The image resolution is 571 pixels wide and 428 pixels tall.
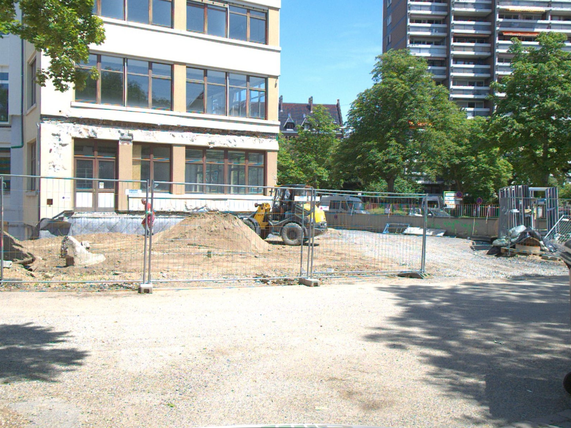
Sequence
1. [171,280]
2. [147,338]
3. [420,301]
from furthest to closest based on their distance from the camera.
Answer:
[171,280]
[420,301]
[147,338]

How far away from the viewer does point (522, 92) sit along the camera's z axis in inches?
1408

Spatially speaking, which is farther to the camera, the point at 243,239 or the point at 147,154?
the point at 147,154

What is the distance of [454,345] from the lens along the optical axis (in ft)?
22.4

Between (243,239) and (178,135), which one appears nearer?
(243,239)

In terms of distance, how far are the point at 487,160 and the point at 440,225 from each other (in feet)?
79.9

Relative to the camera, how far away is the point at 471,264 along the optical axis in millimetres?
18393

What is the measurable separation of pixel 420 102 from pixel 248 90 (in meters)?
16.2

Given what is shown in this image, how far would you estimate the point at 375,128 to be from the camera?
43.3 metres

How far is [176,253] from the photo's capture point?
18.5m

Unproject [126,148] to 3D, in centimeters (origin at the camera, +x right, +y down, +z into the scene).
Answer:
(-824, -321, 2963)

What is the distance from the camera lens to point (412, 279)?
14.0m

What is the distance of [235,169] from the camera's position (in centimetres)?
3334

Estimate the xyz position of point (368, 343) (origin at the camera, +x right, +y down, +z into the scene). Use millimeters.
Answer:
(998, 1490, 6993)

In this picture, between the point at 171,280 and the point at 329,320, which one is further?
the point at 171,280

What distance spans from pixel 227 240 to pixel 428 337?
48.4 ft

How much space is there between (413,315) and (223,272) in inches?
250

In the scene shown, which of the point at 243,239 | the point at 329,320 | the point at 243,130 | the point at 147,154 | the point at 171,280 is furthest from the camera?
the point at 147,154

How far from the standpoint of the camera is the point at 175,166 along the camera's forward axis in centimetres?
3103

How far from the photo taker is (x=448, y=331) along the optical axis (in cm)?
776

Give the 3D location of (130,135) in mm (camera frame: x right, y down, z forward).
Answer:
(-8030, -3876, 29667)

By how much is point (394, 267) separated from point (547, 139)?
23438 mm

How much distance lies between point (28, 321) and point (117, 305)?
1639mm
